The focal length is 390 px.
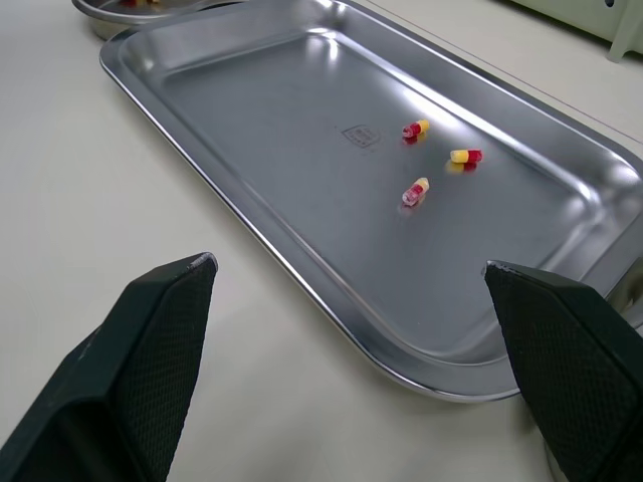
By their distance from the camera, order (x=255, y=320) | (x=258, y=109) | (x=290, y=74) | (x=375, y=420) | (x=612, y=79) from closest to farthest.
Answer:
(x=375, y=420) < (x=255, y=320) < (x=258, y=109) < (x=290, y=74) < (x=612, y=79)

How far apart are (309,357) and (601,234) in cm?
16.5

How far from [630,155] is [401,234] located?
0.148 metres

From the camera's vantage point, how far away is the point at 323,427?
0.135 meters

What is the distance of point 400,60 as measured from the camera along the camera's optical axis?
299mm

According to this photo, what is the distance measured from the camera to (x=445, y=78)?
0.280m

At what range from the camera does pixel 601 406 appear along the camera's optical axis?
6.1 centimetres

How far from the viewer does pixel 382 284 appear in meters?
0.175

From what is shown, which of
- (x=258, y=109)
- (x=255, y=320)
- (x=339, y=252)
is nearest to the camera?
(x=255, y=320)

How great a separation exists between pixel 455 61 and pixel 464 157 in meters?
0.088

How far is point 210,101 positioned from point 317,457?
0.216 meters

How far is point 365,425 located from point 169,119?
6.91 inches

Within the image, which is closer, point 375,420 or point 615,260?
point 375,420

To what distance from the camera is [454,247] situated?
0.638ft

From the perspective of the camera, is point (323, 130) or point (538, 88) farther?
point (538, 88)

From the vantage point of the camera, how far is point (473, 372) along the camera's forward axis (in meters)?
0.126

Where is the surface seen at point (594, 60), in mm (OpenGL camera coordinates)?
(254, 170, -357)

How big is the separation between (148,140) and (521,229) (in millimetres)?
214

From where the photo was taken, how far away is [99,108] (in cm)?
23.9

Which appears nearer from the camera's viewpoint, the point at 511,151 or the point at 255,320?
the point at 255,320

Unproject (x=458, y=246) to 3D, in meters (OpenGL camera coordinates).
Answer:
(0.069, -0.002, -0.195)

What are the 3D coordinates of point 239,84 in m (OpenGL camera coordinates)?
(-0.056, 0.109, -0.268)

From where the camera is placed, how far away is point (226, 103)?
0.253m
